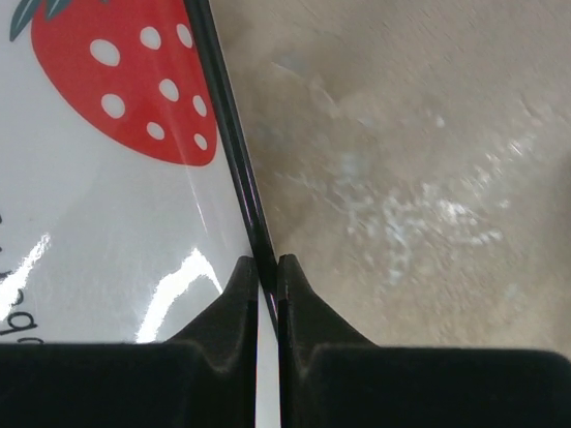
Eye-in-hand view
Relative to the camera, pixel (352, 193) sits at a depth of 0.16 m.
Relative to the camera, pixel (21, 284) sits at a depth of 0.17 m.
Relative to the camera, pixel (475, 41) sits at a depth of 0.14 m.
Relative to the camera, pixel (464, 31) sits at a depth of 0.14 m.
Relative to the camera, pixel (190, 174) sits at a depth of 0.15 m.
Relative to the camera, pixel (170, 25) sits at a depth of 0.14 m.
